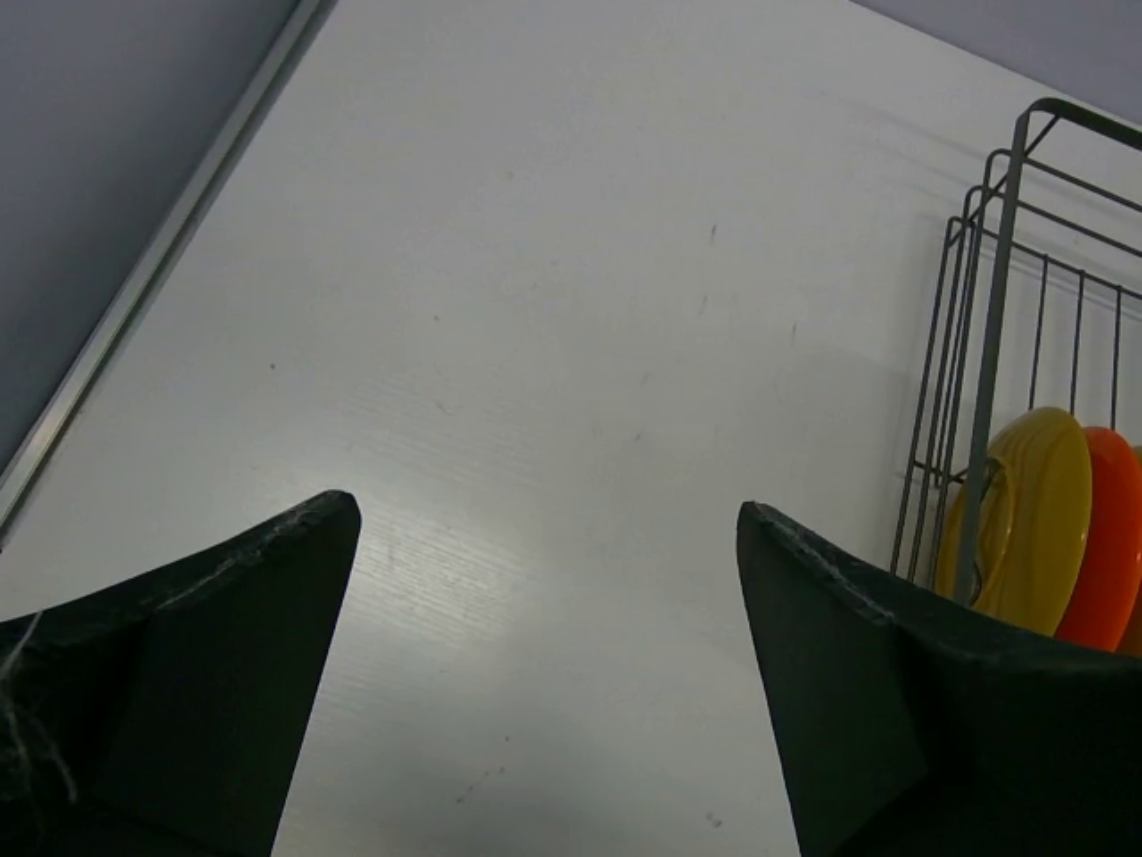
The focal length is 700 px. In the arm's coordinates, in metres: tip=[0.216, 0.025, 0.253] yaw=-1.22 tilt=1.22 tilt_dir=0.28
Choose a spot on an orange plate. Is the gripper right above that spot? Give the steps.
Orange plate: pixel (1107, 536)
Where the gripper would land: (474, 610)
Offset right in the picture ≈ 0.260 m
Offset up in the picture ≈ 0.025 m
Picture right, in the arm's axes = (cos(yaw), sin(yaw)) = (cos(-1.22), sin(-1.22)) = (0.344, -0.939)
Picture up, in the arm's axes = (-sin(yaw), cos(yaw)) = (0.939, 0.344)
Move = offset right × picture right + offset up × picture up = 0.260 × (0.344, -0.939) + 0.025 × (0.939, 0.344) = (0.113, -0.236) m
Target = tip + move = (0.216, 0.025) + (0.113, -0.236) = (0.329, -0.211) m
Distance to move = √(0.113² + (-0.236)²) = 0.262 m
Lined up (within 0.02 m)? 0.262 ≥ 0.02, so no
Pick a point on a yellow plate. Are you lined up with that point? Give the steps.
Yellow plate: pixel (1035, 518)
Where the gripper would land: (474, 610)
Offset right in the picture ≈ 0.240 m
Offset up in the picture ≈ 0.035 m
Picture right, in the arm's axes = (cos(yaw), sin(yaw)) = (cos(-1.22), sin(-1.22)) = (0.344, -0.939)
Picture up, in the arm's axes = (-sin(yaw), cos(yaw)) = (0.939, 0.344)
Move = offset right × picture right + offset up × picture up = 0.240 × (0.344, -0.939) + 0.035 × (0.939, 0.344) = (0.115, -0.213) m
Target = tip + move = (0.216, 0.025) + (0.115, -0.213) = (0.331, -0.188) m
Distance to move = √(0.115² + (-0.213)²) = 0.242 m
Lined up (within 0.02 m)? 0.242 ≥ 0.02, so no
